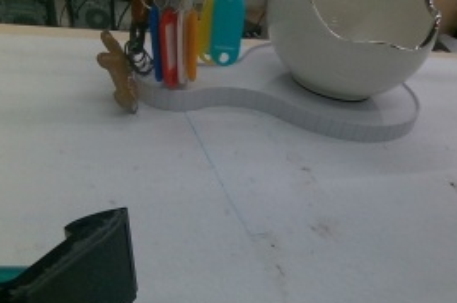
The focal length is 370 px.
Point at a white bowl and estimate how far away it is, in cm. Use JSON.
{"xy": [352, 45], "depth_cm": 25.3}
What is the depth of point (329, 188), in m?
0.240
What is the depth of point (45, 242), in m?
0.165
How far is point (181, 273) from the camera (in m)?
0.167
